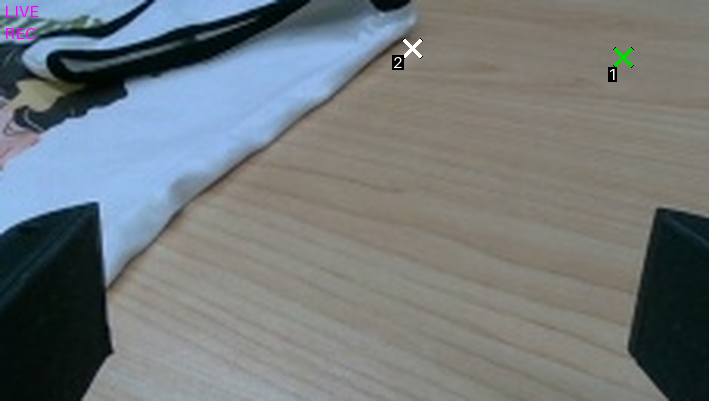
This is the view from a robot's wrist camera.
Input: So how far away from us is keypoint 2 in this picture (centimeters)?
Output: About 30.5 centimetres from the camera.
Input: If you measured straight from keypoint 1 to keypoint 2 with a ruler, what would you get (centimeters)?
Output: About 8.8 centimetres.
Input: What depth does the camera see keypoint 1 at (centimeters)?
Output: The depth is 28.6 centimetres.
